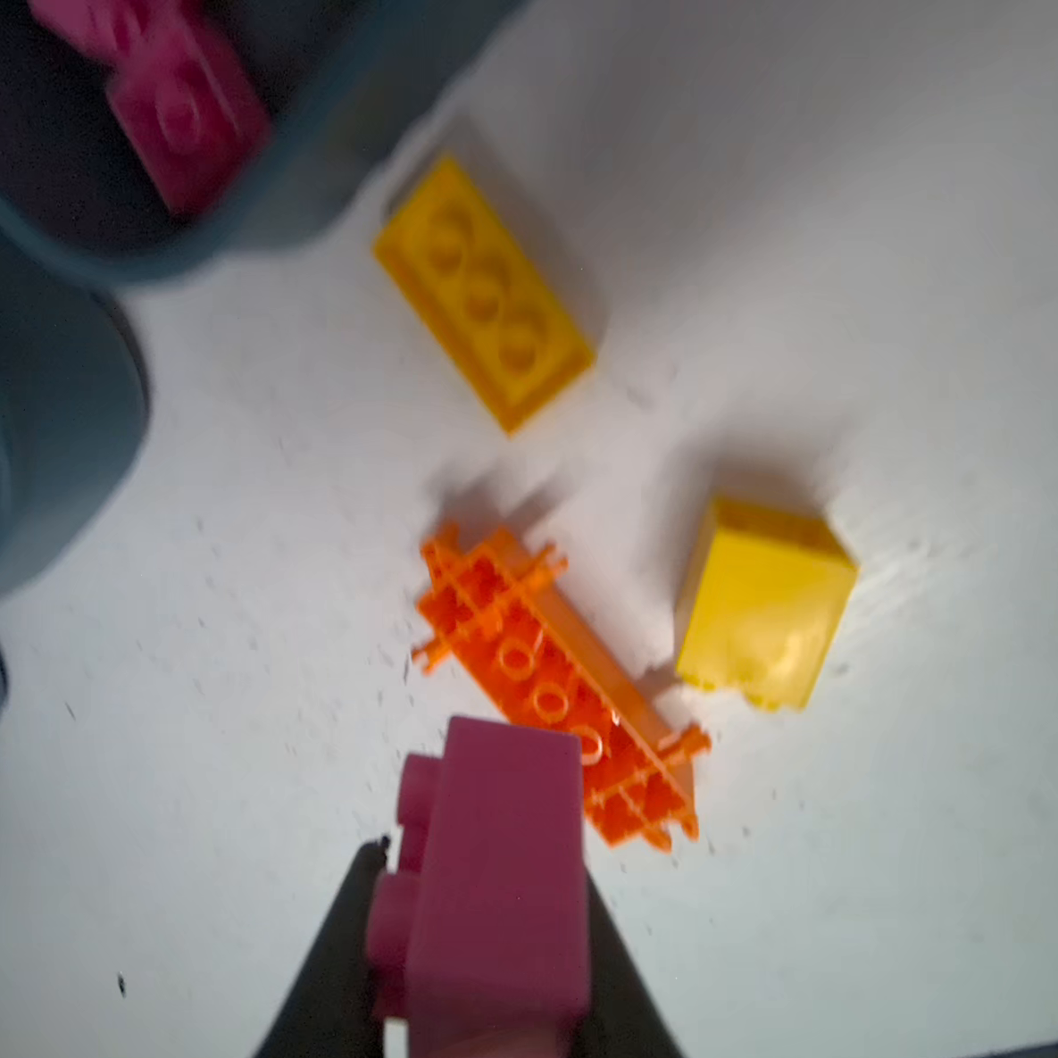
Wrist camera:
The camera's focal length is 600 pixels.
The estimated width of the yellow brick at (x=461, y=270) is 31mm.
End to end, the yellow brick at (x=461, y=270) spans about 62mm.
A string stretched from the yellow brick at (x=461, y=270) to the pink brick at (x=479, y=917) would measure 143mm.
